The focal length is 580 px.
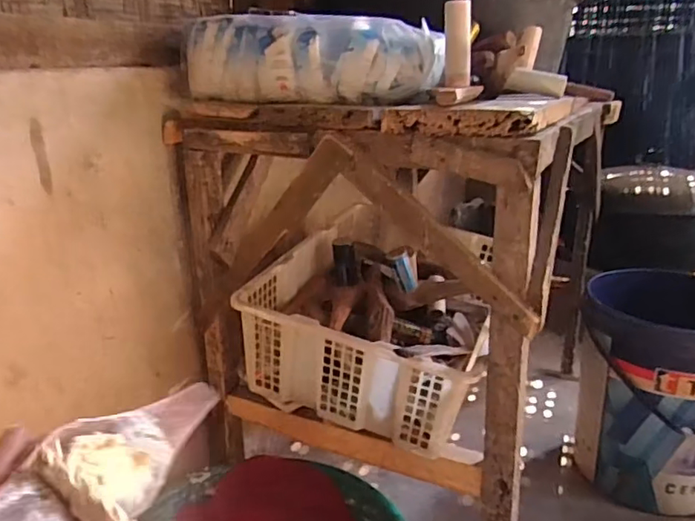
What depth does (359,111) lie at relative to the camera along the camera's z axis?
69.8cm

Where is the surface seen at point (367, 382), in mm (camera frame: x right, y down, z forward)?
(27, 167, 785)

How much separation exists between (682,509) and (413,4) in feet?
3.377

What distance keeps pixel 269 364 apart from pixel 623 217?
1367mm

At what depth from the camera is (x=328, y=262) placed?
1.049 meters

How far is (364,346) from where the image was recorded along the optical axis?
74.9 cm

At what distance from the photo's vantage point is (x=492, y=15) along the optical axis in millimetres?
983

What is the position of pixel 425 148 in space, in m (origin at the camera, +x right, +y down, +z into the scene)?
(0.091, -0.130, 0.674)

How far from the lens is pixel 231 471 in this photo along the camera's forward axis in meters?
0.918

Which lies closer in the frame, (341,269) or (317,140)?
(317,140)

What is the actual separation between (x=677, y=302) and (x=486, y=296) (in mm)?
550

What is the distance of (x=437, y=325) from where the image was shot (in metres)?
1.030

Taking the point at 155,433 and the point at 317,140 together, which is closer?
the point at 155,433

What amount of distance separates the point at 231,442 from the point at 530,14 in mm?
893

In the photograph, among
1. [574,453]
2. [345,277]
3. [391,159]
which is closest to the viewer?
[391,159]

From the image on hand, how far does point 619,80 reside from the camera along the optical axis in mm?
1825

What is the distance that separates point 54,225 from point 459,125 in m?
0.495

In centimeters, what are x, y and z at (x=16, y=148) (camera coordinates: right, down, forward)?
(-36.9, -12.5, 64.1)

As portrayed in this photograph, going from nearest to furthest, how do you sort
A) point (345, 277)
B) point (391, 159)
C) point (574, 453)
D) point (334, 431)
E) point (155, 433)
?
1. point (155, 433)
2. point (391, 159)
3. point (334, 431)
4. point (345, 277)
5. point (574, 453)

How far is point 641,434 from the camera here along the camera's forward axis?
3.322 ft

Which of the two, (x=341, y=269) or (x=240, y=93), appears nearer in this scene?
(x=240, y=93)

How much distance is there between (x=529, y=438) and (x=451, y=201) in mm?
1321

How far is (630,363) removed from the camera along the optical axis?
39.00 inches
